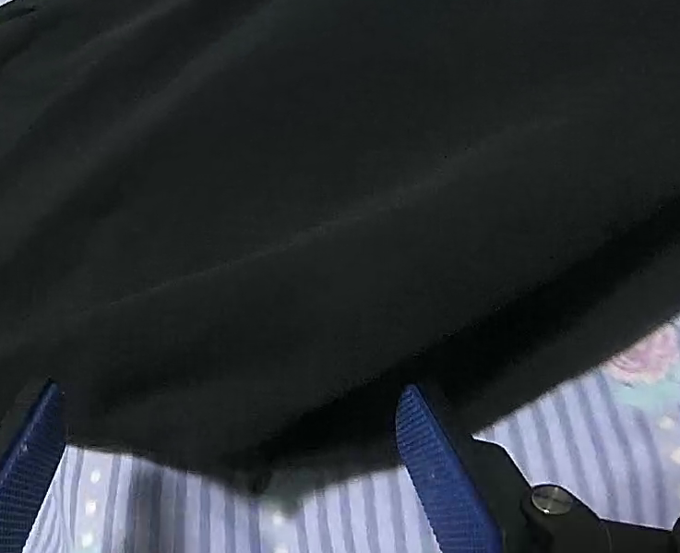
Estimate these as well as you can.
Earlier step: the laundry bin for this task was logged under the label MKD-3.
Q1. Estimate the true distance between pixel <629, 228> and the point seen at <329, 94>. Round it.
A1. 10 centimeters

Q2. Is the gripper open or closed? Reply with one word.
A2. Open

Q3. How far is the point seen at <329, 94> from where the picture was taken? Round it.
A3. 18 centimeters

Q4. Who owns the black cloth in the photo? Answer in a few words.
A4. Can't tell from the photo.

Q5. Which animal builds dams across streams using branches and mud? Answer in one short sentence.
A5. Beavers build dams from branches and mud.

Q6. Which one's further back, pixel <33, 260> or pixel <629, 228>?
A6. Pixel <33, 260>

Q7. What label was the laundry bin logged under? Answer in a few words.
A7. Label MKD-3

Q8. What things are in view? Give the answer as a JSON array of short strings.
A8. ["black cloth", "striped fabric with a floral pattern", "gripper with blue fingertips"]

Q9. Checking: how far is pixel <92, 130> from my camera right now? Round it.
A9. 21 centimeters

